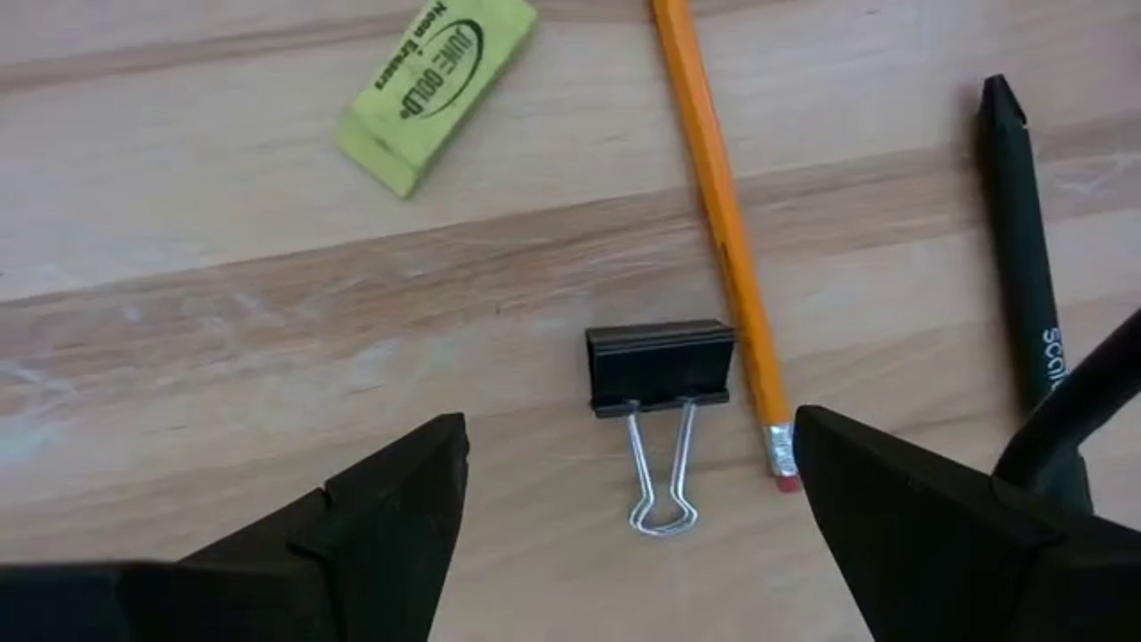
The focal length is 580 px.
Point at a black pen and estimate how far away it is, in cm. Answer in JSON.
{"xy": [1017, 234], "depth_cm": 13.8}
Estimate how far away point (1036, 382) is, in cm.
14.5
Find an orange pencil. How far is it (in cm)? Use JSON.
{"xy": [722, 214], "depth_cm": 13.0}
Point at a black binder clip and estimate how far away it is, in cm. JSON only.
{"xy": [660, 373], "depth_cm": 12.8}
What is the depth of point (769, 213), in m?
0.136
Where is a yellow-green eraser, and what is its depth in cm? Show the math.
Pixel: (437, 93)
Edge pixels: (396, 48), (473, 106)
Apparent span = sqrt((473 - 396)^2 + (106 - 48)^2) = 96 px
Real span: about 1.9 cm
Depth = focal length * real span / apparent span = 580 * 1.9 / 96 = 11.5 cm
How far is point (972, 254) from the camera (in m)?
0.144
